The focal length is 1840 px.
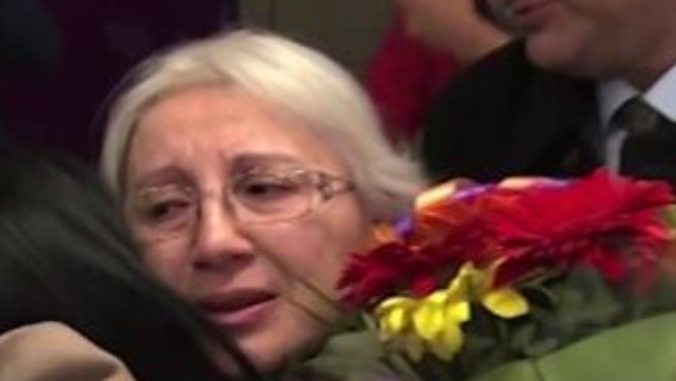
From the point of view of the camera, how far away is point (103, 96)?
389 cm

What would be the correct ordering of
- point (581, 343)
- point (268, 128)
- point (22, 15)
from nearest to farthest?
point (581, 343), point (268, 128), point (22, 15)

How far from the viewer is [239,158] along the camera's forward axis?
1876 mm

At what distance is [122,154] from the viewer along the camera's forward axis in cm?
198

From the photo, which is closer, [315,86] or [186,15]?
[315,86]

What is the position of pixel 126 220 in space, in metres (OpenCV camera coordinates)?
(-0.19, 0.03, 1.68)

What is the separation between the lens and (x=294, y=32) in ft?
13.5

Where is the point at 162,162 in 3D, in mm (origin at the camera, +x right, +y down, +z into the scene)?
(-182, -29, 1913)

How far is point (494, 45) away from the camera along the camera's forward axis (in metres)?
2.83

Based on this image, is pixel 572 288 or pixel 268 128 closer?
pixel 572 288

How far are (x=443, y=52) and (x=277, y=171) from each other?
3.73 feet

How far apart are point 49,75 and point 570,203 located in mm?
2407

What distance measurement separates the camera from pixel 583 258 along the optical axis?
55.7 inches

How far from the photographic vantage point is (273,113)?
193 centimetres

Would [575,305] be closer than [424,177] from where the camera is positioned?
Yes

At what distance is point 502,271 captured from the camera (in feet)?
4.65

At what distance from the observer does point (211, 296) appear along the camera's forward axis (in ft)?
5.94

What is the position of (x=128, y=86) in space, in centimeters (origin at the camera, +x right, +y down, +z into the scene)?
(-23, -12, 205)

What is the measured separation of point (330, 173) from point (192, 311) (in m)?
0.45

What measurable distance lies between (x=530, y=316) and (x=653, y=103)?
53 centimetres

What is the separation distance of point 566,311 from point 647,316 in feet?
0.20

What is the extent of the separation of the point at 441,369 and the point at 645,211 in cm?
21

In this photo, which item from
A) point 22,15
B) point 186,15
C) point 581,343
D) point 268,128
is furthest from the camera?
point 186,15
